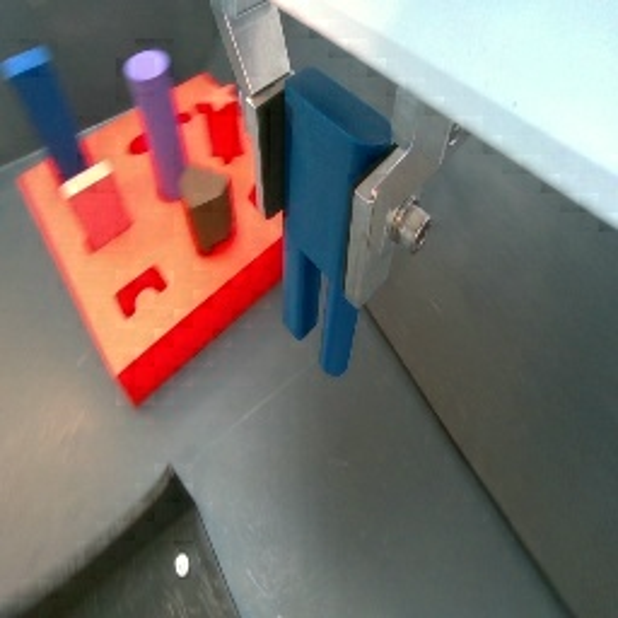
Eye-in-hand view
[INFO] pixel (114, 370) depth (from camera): 30.2 cm
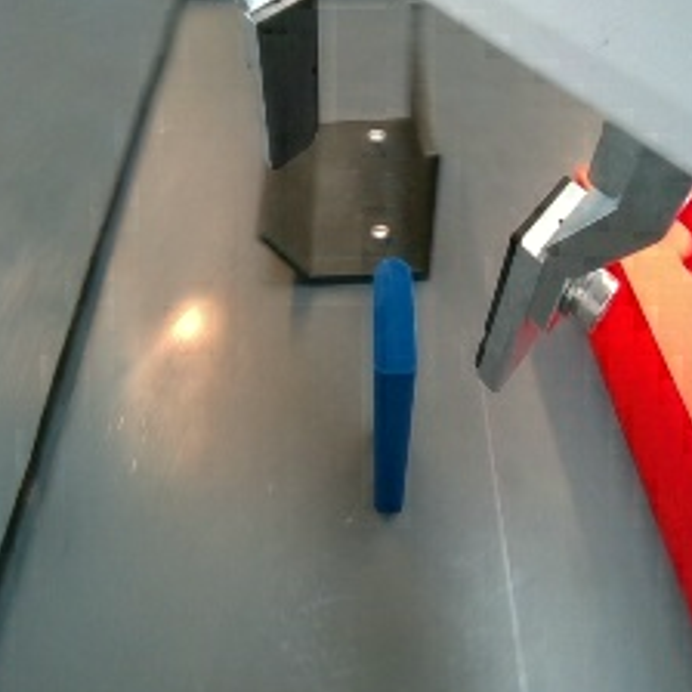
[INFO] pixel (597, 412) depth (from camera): 26.5 cm
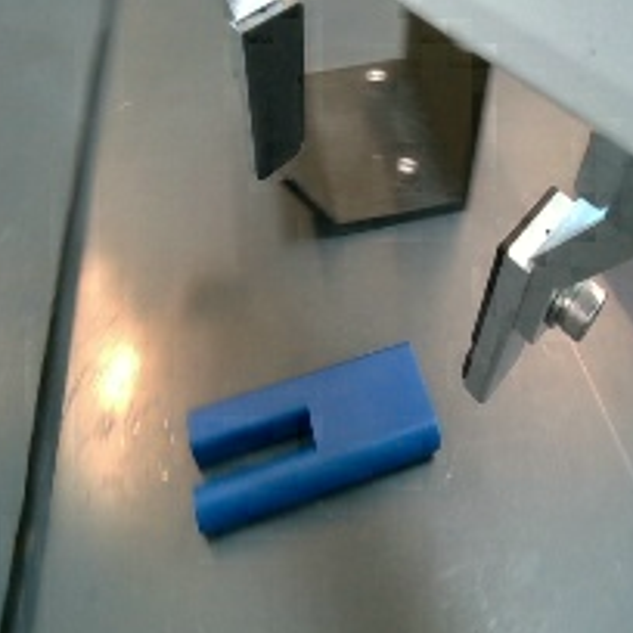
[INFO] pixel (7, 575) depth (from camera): 18.1 cm
